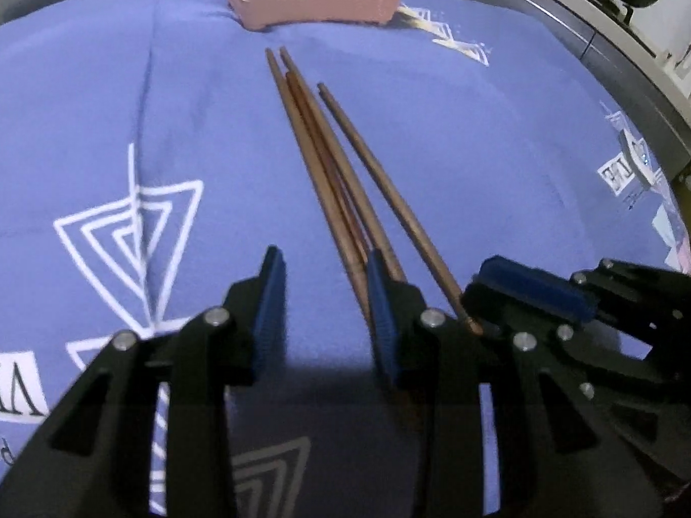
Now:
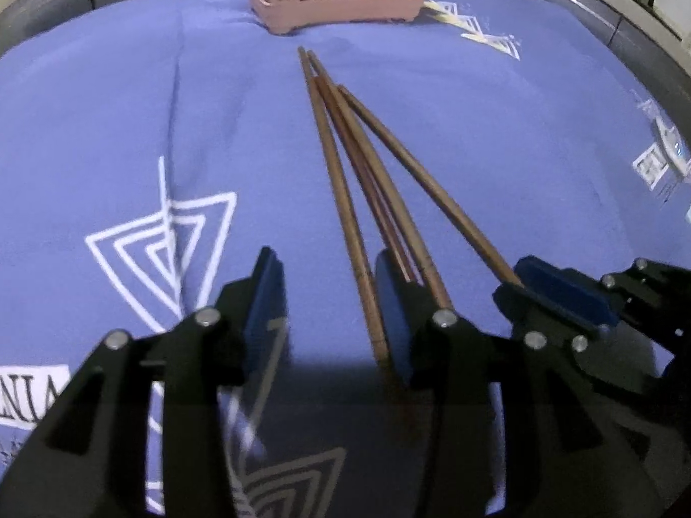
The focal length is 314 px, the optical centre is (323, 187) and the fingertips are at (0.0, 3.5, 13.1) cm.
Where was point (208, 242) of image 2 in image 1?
[174, 228]
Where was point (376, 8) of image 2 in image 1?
[350, 9]
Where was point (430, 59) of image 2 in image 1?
[399, 62]
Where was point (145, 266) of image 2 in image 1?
[112, 251]
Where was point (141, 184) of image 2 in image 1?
[110, 174]
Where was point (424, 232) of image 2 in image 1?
[386, 227]
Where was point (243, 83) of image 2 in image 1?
[214, 76]
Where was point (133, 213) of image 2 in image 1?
[102, 198]
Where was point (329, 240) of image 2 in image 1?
[292, 231]
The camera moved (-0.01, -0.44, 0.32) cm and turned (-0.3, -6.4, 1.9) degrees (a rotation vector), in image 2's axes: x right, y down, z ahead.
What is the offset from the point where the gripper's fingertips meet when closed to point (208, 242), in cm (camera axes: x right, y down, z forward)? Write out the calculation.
Same point in image 1: (174, 228)
Lens distortion: too large to triangulate
Depth by eye ≈ 13.0 cm
Right of the camera ≈ -5.1 cm
Down from the camera ≈ 2.4 cm
Offset = (right, down, depth) - fingertips = (-5.1, 2.4, 13.0) - (0.0, 3.5, 13.1) = (-5.1, -1.1, -0.1) cm
Between the fingers? no
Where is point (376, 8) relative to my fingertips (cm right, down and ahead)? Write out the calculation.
Same point in image 1: (350, 9)
Lens distortion: too large to triangulate
Depth by eye ≈ 24.3 cm
Right of the camera ≈ 4.7 cm
Down from the camera ≈ -15.9 cm
Offset = (right, down, depth) - fingertips = (4.7, -15.9, 24.3) - (0.0, 3.5, 13.1) = (4.7, -19.4, 11.2) cm
Between the fingers? no
